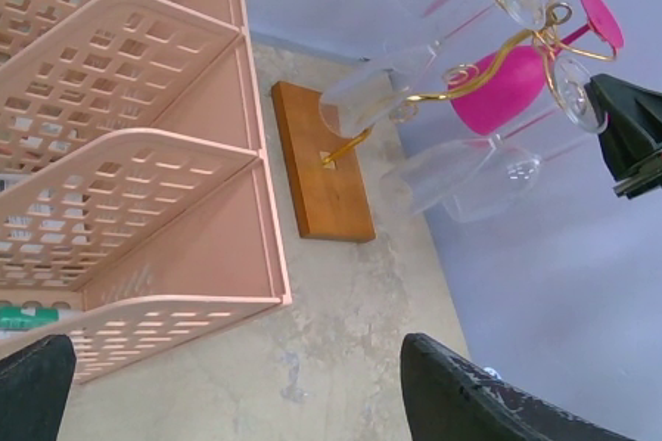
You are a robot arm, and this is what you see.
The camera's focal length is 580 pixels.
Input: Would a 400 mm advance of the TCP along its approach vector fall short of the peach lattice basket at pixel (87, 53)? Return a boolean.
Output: False
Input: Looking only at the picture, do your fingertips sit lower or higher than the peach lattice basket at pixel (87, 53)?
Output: Lower
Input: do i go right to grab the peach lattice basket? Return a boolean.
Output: False
